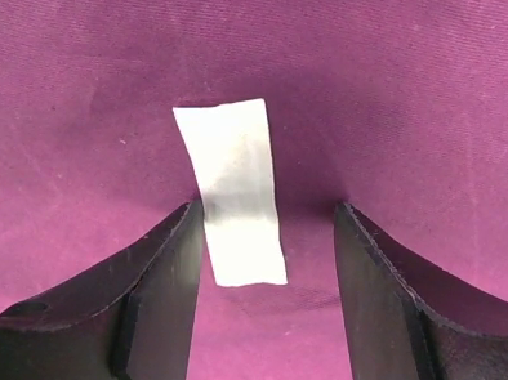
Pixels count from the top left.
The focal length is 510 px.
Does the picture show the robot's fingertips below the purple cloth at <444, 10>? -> yes
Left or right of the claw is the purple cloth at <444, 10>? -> right
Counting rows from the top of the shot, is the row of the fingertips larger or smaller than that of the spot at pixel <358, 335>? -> smaller
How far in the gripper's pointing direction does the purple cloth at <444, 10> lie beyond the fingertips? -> 13 millimeters
